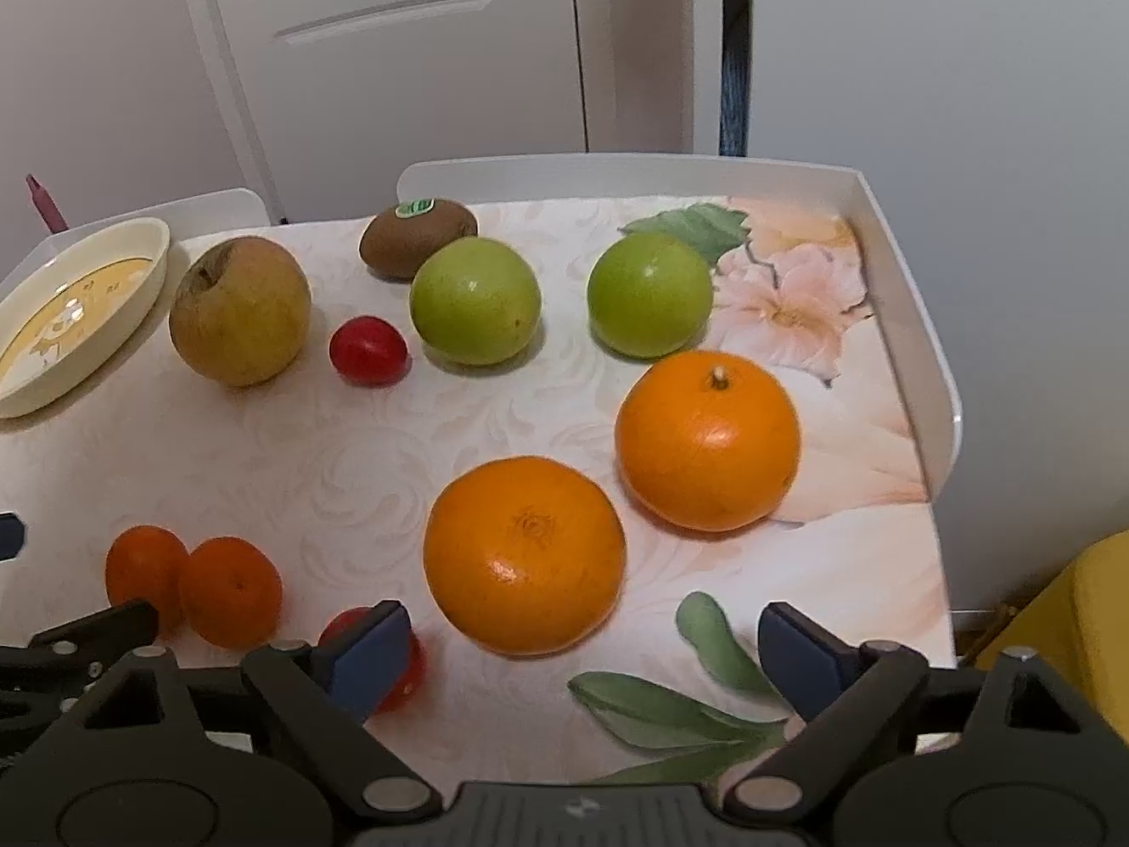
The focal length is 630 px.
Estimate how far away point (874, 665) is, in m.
0.088
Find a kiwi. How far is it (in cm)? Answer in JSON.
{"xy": [419, 238], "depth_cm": 29.7}
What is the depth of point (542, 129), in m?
1.133
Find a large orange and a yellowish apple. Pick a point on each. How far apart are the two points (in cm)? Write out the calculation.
Large orange: at (525, 555), depth ~ 16.3 cm
Yellowish apple: at (241, 311), depth ~ 23.9 cm
Difference across the image ~ 15.9 cm
Depth difference = 23.9 - 16.3 = 7.6 cm
Distance = sqrt(difference across the image**2 + depth difference**2) = sqrt(15.9**2 + 7.6**2) = 17.6 cm
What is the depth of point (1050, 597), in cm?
55.8
